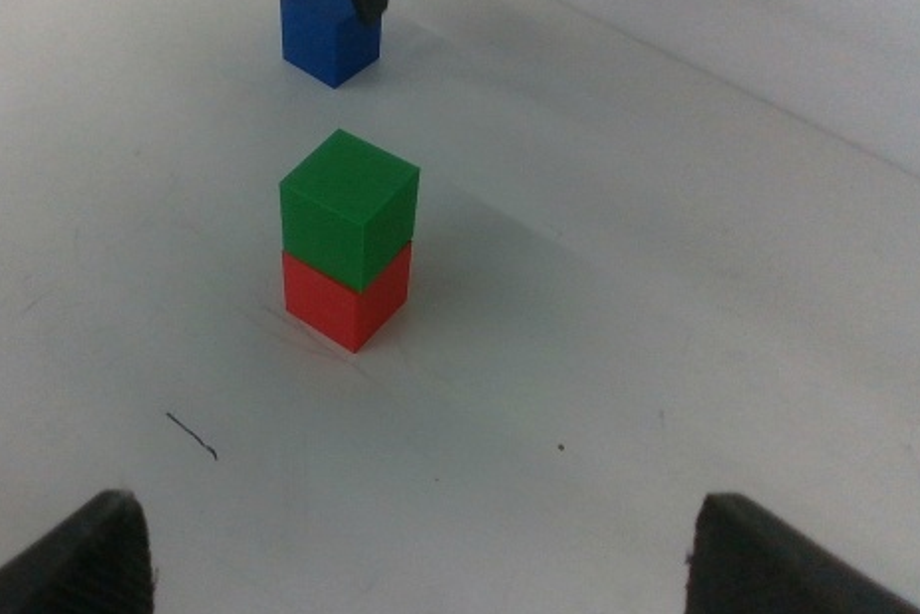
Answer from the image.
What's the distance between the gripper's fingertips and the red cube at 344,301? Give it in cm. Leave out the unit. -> 35.4
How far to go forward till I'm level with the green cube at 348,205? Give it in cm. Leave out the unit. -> 31.0
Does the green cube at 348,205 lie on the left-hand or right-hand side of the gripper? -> left
